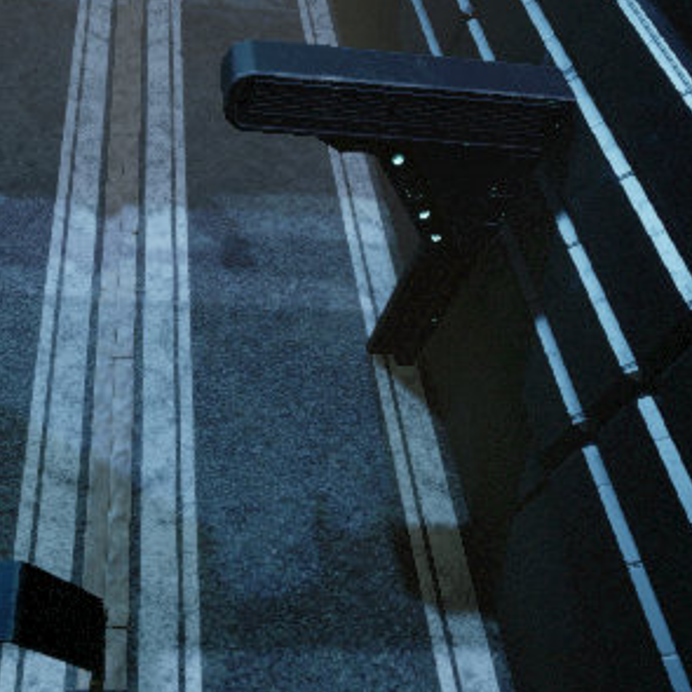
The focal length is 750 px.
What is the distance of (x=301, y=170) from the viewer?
45.8 feet

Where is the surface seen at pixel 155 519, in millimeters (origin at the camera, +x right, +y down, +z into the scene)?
(-2457, 2197, 9371)

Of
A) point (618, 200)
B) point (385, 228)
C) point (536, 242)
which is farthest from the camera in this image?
point (385, 228)

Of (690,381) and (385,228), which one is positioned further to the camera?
(385,228)

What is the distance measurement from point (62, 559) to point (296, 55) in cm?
638

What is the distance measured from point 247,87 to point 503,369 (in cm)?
481

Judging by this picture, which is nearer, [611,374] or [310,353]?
[611,374]

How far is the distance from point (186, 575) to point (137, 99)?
30.3 feet

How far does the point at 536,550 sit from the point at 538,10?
6.18 m

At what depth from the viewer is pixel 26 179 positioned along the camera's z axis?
12.0 metres

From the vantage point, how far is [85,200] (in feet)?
39.7

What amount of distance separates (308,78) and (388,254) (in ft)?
20.2

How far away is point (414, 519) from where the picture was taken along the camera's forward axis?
1046cm

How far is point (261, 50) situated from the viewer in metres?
7.33

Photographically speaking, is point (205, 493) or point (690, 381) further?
point (205, 493)

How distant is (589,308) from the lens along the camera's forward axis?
7.95 metres

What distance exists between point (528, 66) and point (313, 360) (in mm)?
5120

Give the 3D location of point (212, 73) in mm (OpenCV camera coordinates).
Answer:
(-2810, -5642, 15010)

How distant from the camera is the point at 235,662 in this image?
872cm

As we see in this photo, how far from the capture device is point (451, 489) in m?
10.9

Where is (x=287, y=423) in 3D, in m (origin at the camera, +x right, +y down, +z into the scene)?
(-0.91, 1.08, 10.75)

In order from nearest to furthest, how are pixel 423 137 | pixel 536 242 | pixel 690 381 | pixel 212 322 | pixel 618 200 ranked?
pixel 690 381 < pixel 618 200 < pixel 423 137 < pixel 536 242 < pixel 212 322

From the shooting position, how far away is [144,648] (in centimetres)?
851
